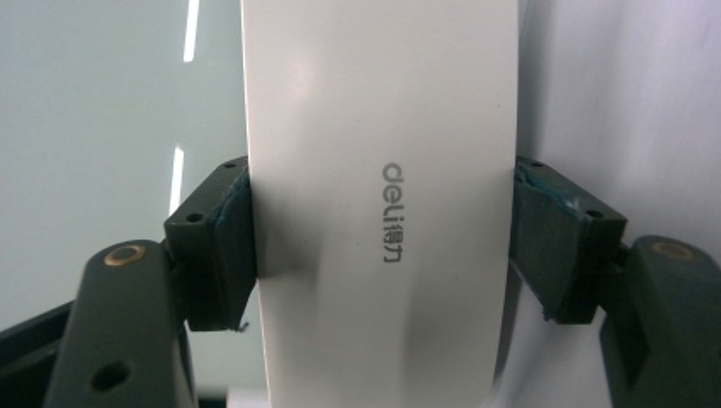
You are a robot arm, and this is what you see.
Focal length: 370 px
[request] distance from camera to the spot at (670, 143) (cm)?
[reply] Close to 8.0 cm.
[request] Camera-to-spot at (286, 60) range (cm)?
[reply] I'd say 8.1 cm.
[request] how far is the spot at (499, 274) from the spot at (305, 97) in real life
In cm, please.
[reply] It comes to 6.2 cm.
[request] What's the distance to the spot at (305, 97) from the camera position (cm)?
[reply] Approximately 8.1 cm.
[request] From this vantage point, how far off is the spot at (499, 274) (cm)?
[reply] It's roughly 9.0 cm from the lens.
[request] Find the depth of the spot at (505, 102). In cm, please.
[reply] Estimated at 8.5 cm.
[request] how far away is the spot at (255, 194) from the camera in this shot
In cm, please.
[reply] Estimated at 8.4 cm.
